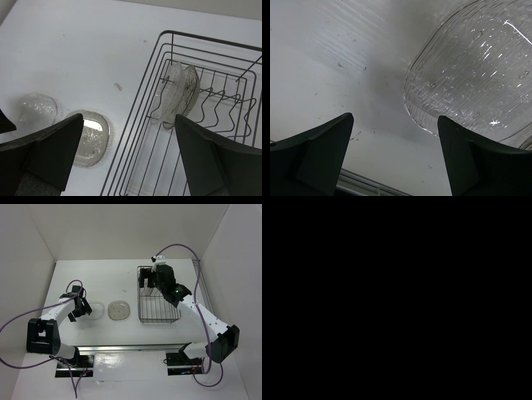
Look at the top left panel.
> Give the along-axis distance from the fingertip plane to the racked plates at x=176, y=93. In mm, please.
136mm
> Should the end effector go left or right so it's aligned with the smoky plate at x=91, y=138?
Left
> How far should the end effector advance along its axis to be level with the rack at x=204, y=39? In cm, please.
24.3cm
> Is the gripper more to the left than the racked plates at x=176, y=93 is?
Yes
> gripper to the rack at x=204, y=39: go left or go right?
Right
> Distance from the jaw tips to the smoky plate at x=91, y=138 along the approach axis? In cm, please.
10.6cm
